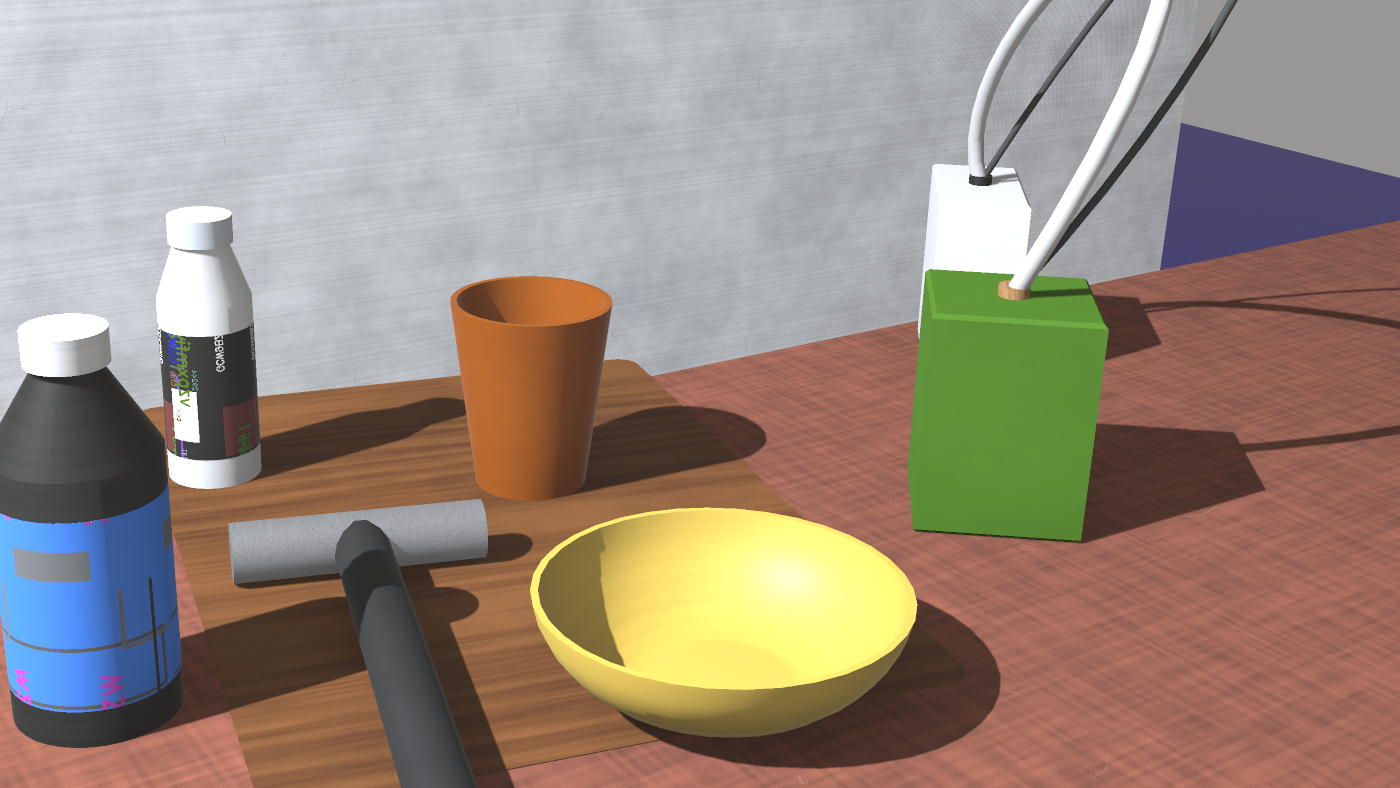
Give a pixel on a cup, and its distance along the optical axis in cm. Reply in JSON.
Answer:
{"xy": [530, 380], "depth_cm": 81.5}

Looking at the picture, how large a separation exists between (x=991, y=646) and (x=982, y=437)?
0.387ft

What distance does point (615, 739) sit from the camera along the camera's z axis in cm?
65.2

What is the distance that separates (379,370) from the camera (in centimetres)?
131.3

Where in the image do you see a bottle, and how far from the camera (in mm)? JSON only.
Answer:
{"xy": [85, 547], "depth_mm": 606}

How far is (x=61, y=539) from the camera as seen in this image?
23.72 inches

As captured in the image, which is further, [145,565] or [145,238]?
[145,238]

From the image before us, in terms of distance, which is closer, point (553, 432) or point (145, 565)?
point (145, 565)

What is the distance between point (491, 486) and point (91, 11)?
1.578 feet

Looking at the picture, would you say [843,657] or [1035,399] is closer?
[843,657]

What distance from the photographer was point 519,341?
805mm

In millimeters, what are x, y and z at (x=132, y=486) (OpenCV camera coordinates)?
(-199, 32, 610)

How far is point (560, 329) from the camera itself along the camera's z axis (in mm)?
806

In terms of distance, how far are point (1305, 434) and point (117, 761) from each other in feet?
2.157

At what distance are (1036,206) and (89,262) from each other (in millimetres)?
907

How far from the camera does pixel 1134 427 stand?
3.184ft

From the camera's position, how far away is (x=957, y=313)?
0.794 m

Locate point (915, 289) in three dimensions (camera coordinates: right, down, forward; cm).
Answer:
(20.1, -9.8, 162.2)

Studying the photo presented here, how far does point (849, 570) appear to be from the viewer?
0.719 meters
